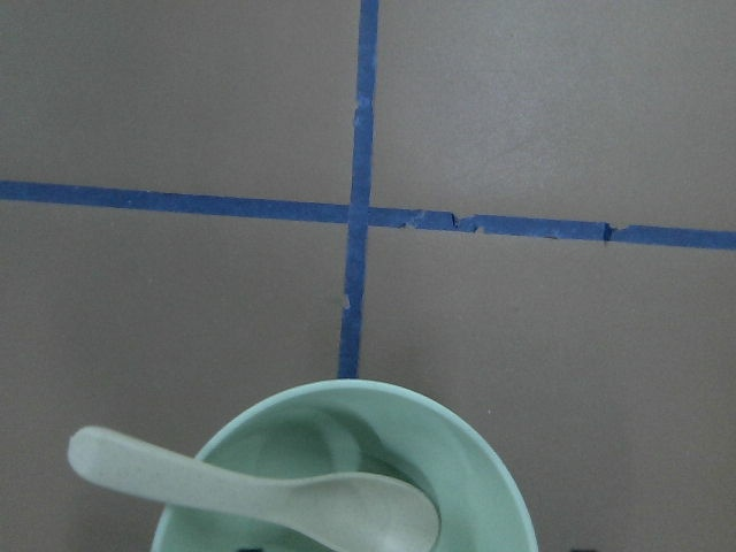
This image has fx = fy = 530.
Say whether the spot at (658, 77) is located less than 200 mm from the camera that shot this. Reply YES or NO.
NO

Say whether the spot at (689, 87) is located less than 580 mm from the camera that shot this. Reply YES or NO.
YES

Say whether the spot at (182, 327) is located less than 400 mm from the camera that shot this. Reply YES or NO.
YES

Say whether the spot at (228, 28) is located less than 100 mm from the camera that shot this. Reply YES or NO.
NO

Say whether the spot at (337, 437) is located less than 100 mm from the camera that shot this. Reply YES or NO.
NO

